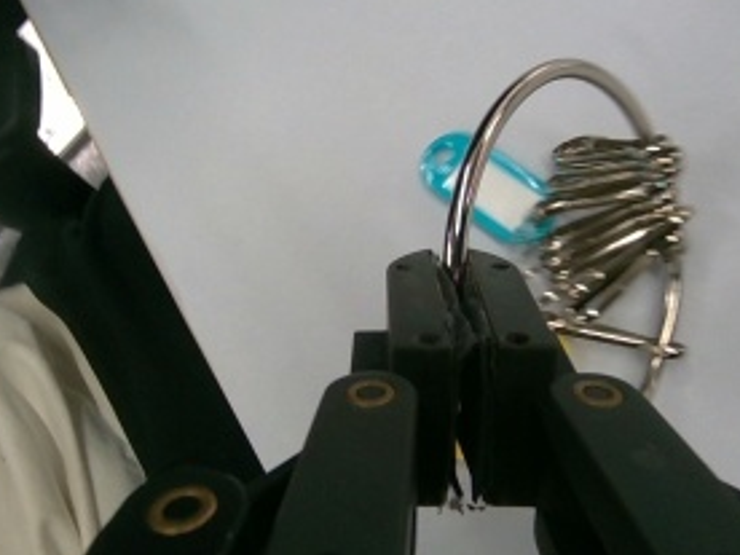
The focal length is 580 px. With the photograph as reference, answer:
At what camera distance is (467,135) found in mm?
181

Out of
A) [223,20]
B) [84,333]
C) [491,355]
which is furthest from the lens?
[84,333]

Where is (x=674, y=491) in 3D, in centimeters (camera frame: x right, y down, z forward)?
(2.9, 2.0, 5.4)

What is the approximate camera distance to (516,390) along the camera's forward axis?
78 millimetres

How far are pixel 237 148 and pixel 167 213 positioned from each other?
4.0 cm

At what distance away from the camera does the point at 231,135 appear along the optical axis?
23.2 centimetres

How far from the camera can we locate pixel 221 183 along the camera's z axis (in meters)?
0.23

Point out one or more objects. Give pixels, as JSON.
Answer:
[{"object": "blue tag", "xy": [475, 191]}, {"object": "key ring", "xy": [556, 116]}]

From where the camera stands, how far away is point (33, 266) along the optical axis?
412 millimetres

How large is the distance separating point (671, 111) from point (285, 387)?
0.15 m

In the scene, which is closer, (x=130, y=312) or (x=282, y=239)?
(x=282, y=239)

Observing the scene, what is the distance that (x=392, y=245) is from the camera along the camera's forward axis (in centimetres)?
19.3

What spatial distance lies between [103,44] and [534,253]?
22.8cm

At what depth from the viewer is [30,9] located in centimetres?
30.6

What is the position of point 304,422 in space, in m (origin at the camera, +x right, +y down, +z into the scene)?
(-0.021, 0.048, 0.197)

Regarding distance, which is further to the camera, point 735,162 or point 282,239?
point 282,239

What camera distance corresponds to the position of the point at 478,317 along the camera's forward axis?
0.298 feet

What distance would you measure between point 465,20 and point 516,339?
15.1 cm
